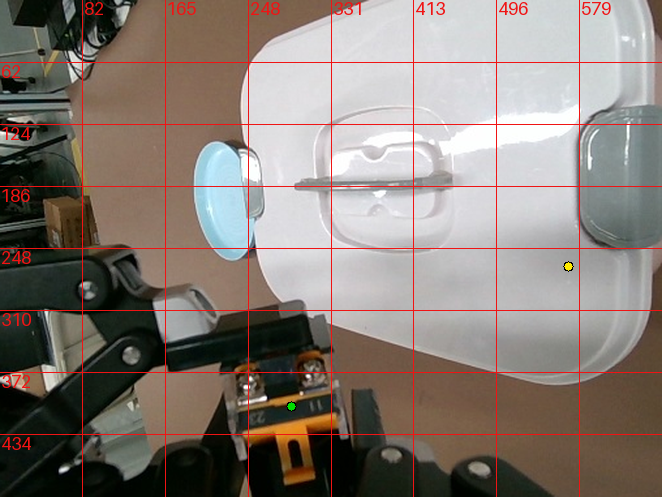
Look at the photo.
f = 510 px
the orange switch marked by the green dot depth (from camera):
12 centimeters
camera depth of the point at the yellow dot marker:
26 centimeters
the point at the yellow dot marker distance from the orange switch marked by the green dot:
19 centimeters
